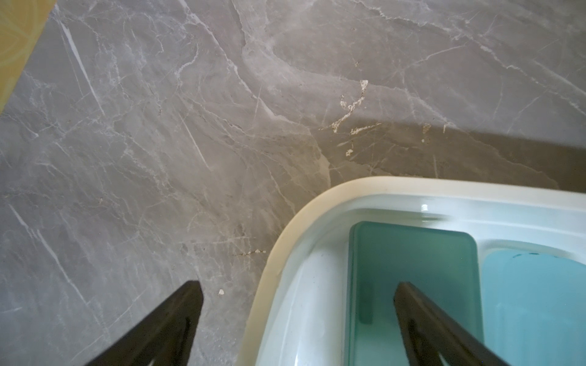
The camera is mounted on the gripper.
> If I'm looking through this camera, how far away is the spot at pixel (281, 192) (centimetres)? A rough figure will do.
18
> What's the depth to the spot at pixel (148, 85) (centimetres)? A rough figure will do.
21
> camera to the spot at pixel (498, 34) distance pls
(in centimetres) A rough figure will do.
21
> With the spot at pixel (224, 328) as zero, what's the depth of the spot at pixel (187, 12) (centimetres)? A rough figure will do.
6
